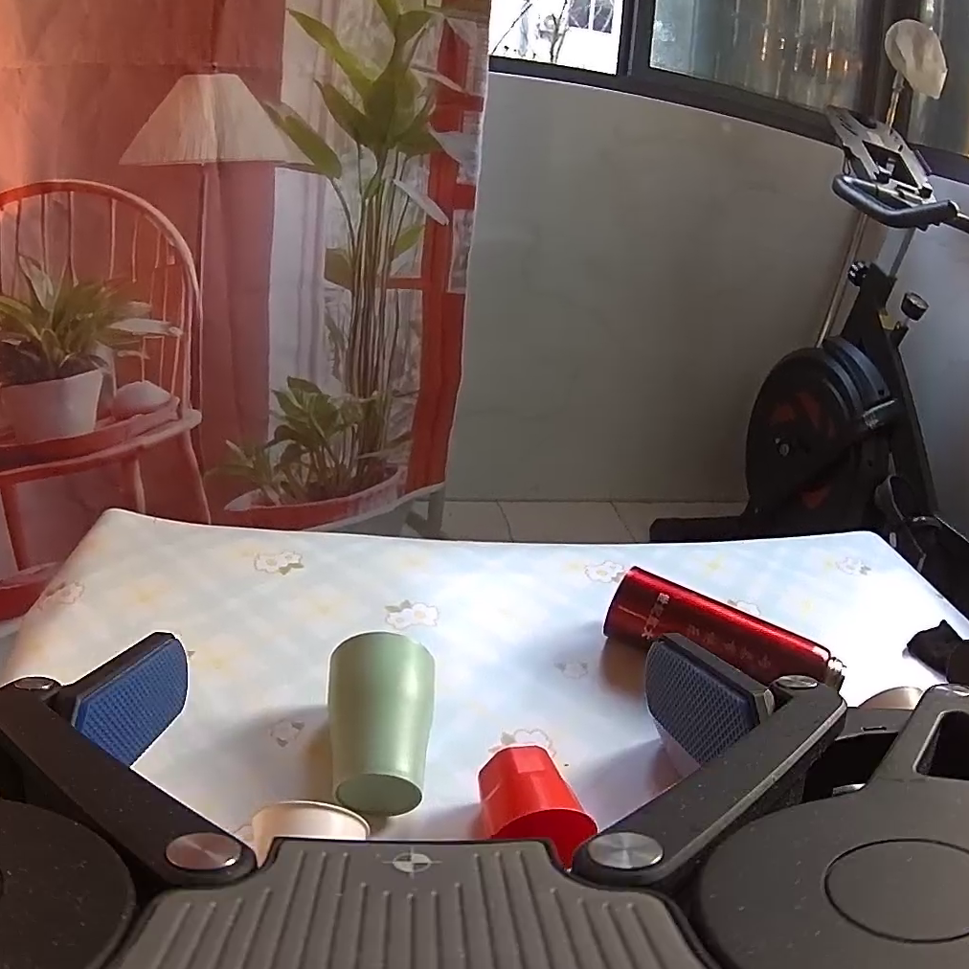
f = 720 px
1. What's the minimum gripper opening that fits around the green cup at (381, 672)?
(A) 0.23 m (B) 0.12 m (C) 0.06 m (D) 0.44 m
C
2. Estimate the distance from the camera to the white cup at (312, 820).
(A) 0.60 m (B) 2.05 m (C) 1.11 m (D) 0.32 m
D
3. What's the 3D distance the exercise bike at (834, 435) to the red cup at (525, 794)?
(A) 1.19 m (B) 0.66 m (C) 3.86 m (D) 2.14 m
A
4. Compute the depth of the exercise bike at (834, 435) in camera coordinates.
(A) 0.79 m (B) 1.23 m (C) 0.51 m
B
